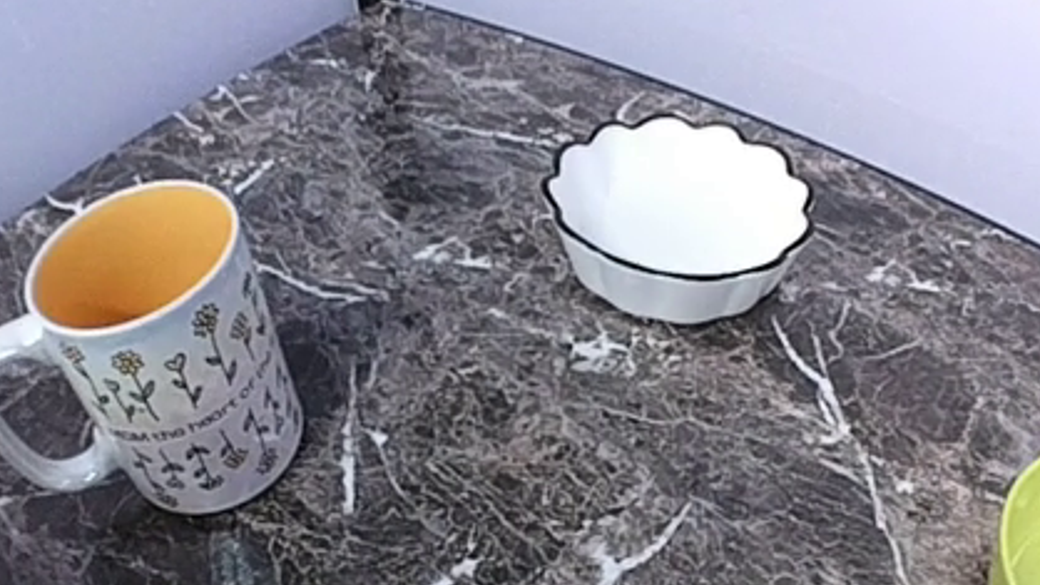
With columns numbered from the right edge, is the column shift that would bring the patterned cup to the centre negative or positive?
negative
If the image were cropped to keep only x < width / 2, would the patterned cup be cut out?
no
